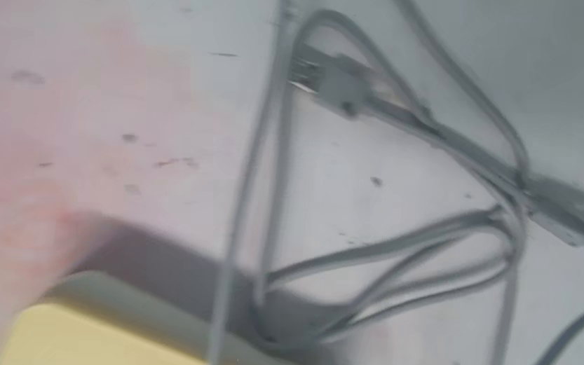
Input: Please tell me the depth of the spot at pixel (383, 33) as seen from the camera. I need it in meters. Round it.
Output: 0.22
Input: Report the depth value at the spot at pixel (246, 5). I need it in meters. Round it.
Output: 0.21
Input: Tell me if the spot at pixel (408, 231) is beyond 0.1 m from the camera. Reply YES or NO.
Output: YES
